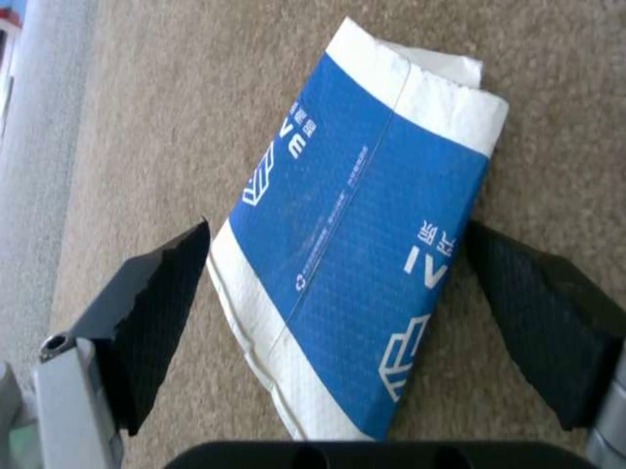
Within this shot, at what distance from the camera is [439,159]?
4.20 inches

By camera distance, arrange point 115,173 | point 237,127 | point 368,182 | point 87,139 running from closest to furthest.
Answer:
1. point 368,182
2. point 237,127
3. point 115,173
4. point 87,139

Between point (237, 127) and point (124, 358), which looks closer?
point (124, 358)

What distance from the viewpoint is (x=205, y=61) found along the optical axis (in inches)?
10.73

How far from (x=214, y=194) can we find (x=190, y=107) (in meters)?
0.09

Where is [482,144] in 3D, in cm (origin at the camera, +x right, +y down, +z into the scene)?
(5.4, -2.2, 10.0)

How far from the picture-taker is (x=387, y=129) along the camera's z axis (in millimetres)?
121

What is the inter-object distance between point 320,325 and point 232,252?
5.9 cm

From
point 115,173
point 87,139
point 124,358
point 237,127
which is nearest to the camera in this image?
point 124,358

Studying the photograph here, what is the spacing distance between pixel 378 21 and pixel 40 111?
3.747ft

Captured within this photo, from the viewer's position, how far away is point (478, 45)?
11.8 cm

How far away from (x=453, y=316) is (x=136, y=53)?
0.45 meters

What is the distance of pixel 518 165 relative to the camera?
0.10m

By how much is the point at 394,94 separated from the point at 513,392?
0.286 ft

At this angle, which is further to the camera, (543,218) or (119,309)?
(543,218)

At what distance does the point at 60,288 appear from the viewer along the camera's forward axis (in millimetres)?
479

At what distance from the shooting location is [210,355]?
0.644 feet

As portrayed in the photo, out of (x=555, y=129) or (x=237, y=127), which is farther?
(x=237, y=127)

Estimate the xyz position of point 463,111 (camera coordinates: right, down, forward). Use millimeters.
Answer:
(50, -31, 103)

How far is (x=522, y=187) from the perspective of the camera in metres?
0.10

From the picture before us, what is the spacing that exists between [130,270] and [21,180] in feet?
3.96

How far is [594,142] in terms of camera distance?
9.1 cm

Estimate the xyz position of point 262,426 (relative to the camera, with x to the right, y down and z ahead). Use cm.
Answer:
(-2.7, 7.5, 16.1)
